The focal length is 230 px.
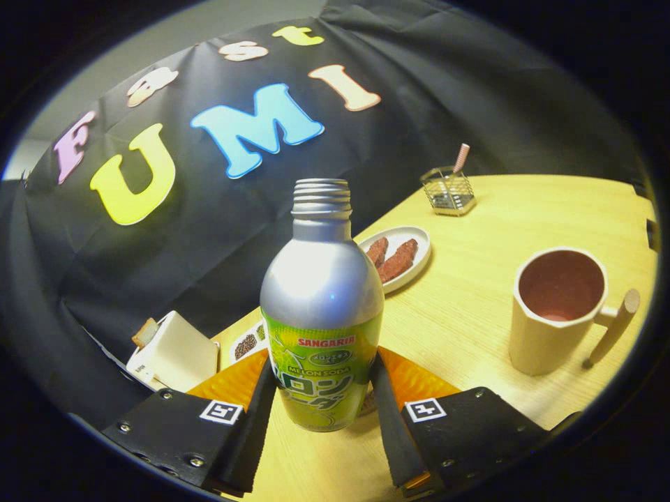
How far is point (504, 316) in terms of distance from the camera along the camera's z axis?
209 mm

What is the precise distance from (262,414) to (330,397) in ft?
0.134

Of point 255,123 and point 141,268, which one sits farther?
point 255,123

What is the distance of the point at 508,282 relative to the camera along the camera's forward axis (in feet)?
0.813

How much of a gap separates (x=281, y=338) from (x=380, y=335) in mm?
236

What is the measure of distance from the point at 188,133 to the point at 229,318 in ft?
2.206

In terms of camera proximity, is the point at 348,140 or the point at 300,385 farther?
the point at 348,140

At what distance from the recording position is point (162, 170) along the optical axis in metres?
0.484

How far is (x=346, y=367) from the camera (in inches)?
3.81

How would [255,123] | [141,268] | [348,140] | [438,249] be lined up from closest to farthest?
[438,249] → [141,268] → [255,123] → [348,140]

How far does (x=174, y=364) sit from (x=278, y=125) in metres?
0.759

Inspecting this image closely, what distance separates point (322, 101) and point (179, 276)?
0.801 metres

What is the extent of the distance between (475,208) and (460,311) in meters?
0.337

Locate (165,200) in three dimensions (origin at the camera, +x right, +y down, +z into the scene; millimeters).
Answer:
(-474, -172, 504)

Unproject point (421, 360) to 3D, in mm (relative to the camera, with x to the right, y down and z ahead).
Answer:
(102, 144, 223)

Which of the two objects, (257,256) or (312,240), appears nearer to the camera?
(312,240)

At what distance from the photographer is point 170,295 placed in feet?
1.770

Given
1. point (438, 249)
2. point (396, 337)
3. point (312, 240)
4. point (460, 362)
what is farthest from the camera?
point (438, 249)

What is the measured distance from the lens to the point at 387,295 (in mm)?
367

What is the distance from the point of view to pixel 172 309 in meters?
0.543

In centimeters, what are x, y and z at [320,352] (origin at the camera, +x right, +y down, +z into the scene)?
(-0.6, 5.1, 9.1)

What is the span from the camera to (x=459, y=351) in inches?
8.19

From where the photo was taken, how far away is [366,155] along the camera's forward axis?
731 mm
